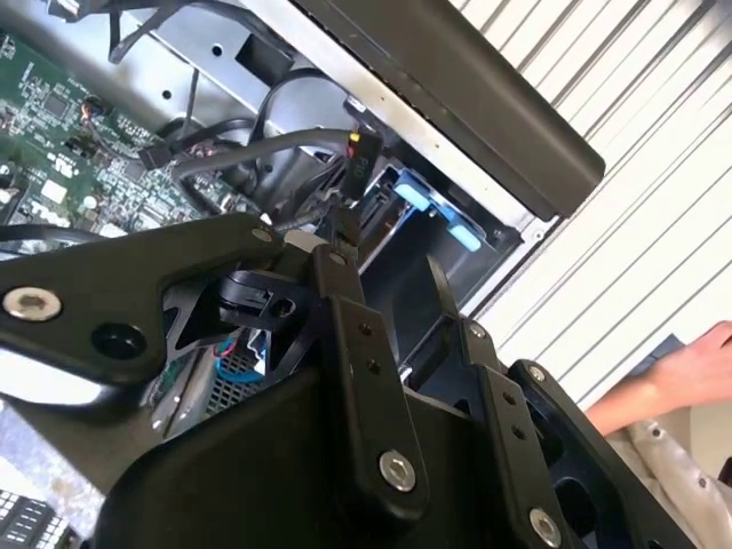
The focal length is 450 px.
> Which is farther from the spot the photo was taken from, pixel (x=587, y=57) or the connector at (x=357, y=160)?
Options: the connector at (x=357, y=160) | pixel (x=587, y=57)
pixel (x=587, y=57)
